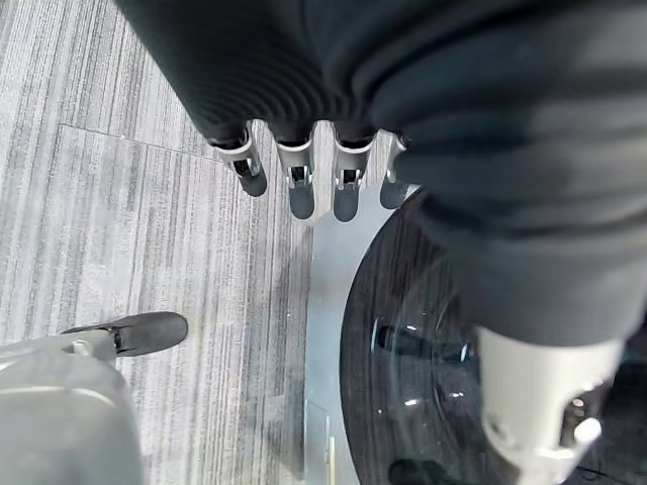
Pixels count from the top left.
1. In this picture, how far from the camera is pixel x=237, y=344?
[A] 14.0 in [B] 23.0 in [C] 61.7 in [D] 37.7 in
B
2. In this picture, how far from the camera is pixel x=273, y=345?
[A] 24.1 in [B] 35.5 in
A
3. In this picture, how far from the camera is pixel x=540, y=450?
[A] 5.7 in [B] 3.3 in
B
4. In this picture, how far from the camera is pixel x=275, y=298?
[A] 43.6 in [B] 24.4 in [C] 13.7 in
B
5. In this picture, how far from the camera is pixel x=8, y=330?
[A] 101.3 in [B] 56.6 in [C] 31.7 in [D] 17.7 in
D
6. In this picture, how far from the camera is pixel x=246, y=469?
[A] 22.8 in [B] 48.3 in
A
